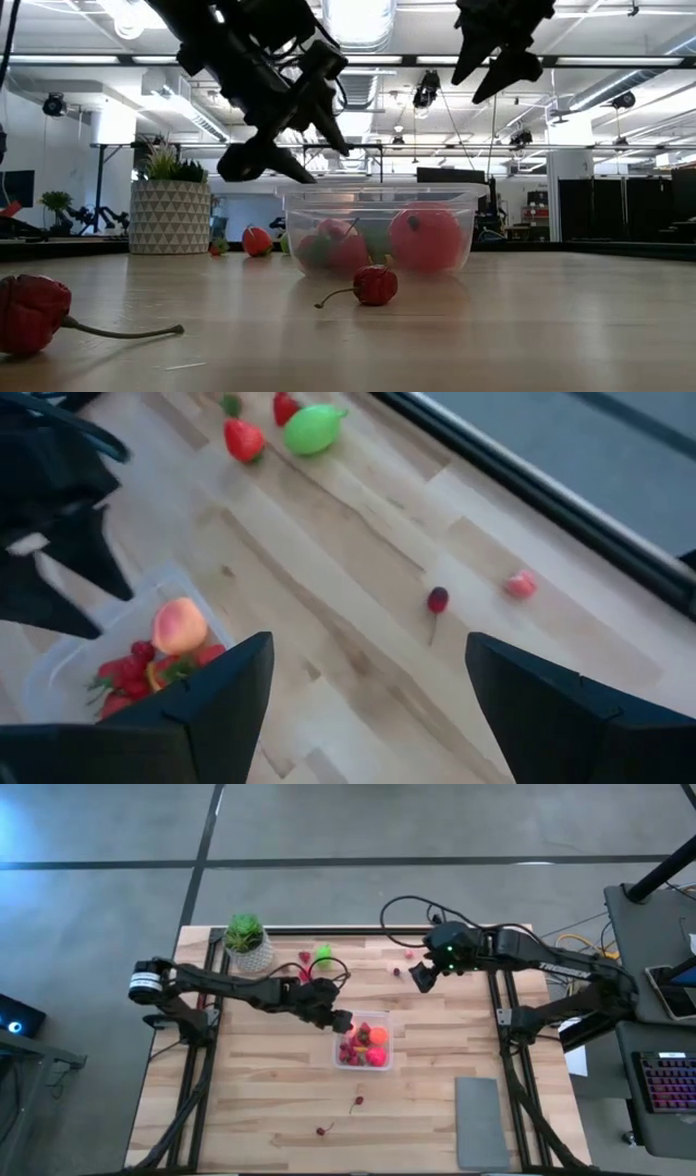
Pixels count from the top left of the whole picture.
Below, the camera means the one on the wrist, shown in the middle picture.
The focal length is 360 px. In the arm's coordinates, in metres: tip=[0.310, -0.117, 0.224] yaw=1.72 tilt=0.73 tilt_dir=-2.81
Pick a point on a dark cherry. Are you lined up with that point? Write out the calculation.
Dark cherry: pixel (437, 598)
Spot straight below the gripper: (400, 694)
Gap right in the picture ≈ 0.040 m
Gap up in the picture ≈ 0.085 m
Picture right, in the arm's axes = (cos(yaw), sin(yaw)) = (cos(1.72), sin(1.72)) = (-0.149, 0.989)
Picture up, in the arm's axes = (-sin(yaw), cos(yaw)) = (-0.989, -0.149)
Move = gap right · picture right + gap up · picture up = 0.040 · (-0.149, 0.989) + 0.085 · (-0.989, -0.149) = (-0.090, 0.027) m
New position = tip + move = (0.310, -0.117) + (-0.090, 0.027) = (0.220, -0.090) m
Distance to move = √((-0.090)² + 0.027²) = 0.094 m
Lined up (within 0.02 m)? 0.094 ≥ 0.02, so no
